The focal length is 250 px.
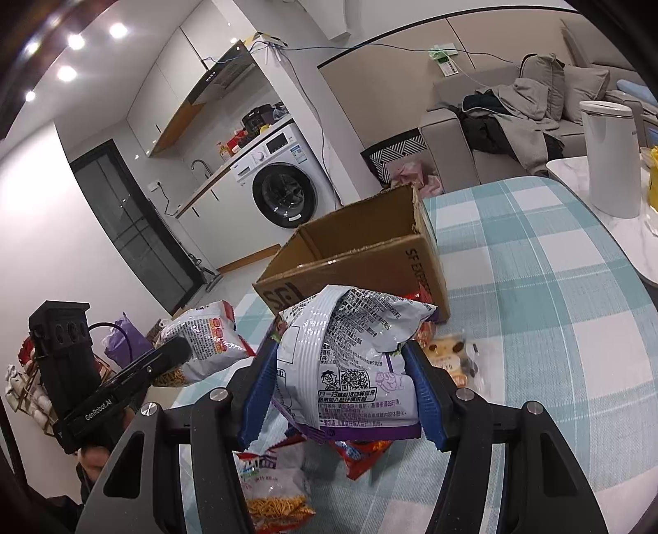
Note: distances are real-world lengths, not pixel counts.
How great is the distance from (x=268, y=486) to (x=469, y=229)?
47.3 cm

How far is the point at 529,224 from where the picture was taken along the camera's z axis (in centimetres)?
32.7

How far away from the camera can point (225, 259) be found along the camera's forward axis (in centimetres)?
286.0

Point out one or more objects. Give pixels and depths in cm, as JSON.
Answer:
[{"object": "silver-and-purple bag", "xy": [350, 370], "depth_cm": 10.0}]

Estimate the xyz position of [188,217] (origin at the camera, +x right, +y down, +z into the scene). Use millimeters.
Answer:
(-1838, -803, 2568)

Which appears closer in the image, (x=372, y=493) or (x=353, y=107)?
(x=372, y=493)

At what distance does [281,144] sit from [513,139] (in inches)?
60.66

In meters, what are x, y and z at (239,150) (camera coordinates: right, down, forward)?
(-0.970, -1.280, 2.017)

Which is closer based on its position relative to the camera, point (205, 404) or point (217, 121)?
point (205, 404)

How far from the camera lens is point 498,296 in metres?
0.27

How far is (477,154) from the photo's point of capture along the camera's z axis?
108.5cm

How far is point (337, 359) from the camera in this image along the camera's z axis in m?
0.10

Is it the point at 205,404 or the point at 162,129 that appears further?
the point at 162,129

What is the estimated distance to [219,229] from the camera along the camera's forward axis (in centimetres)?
253.5

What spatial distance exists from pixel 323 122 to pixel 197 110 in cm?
178.7

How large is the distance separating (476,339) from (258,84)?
2744mm

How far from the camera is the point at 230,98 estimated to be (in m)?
1.96

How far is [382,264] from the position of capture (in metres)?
0.25
